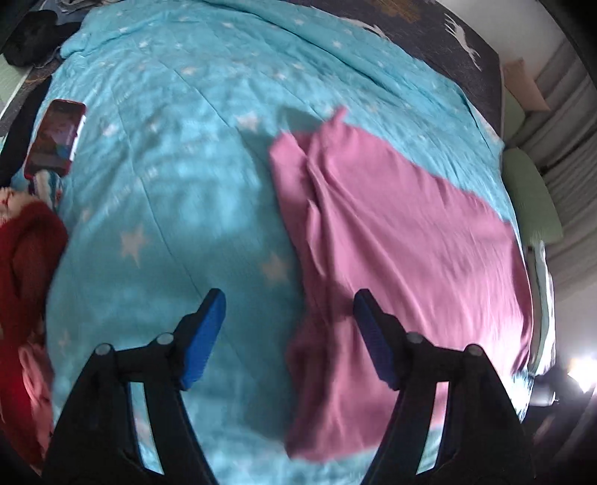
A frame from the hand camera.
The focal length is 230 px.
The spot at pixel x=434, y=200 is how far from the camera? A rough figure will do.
Around 21 cm
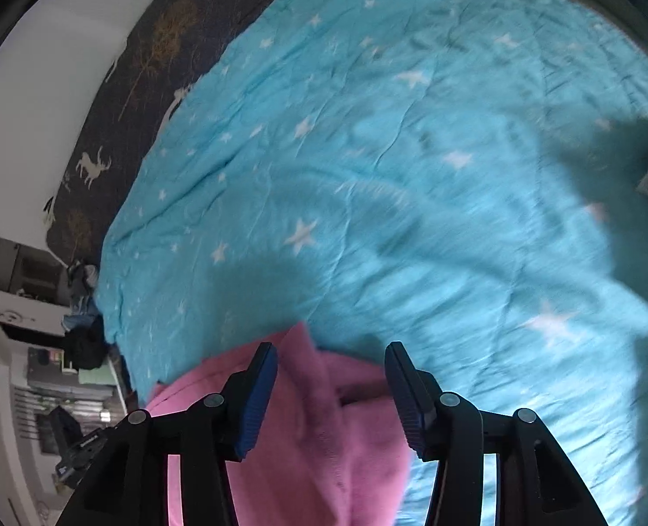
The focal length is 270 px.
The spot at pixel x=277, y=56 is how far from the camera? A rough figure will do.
Around 35 cm
